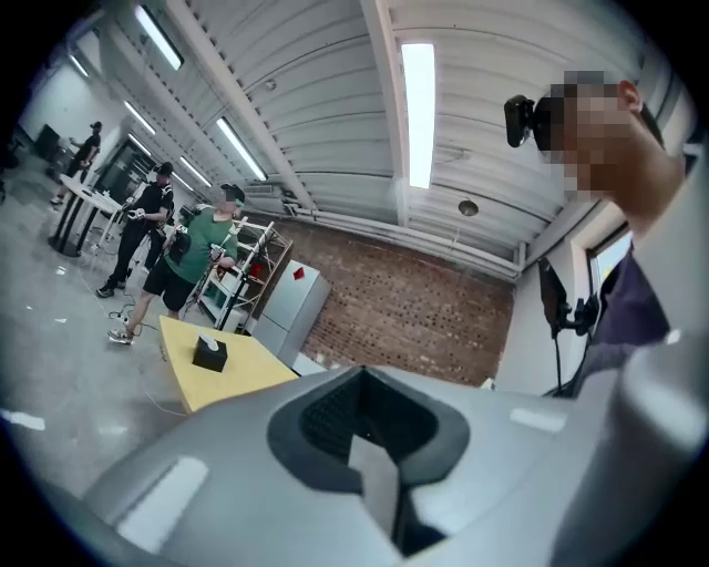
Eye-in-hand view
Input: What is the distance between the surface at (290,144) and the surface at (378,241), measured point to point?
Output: 2.02 m
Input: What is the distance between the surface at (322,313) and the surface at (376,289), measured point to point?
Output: 0.88 m
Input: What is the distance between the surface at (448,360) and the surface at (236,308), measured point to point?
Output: 3.35 m
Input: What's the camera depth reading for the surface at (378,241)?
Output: 2.71 m
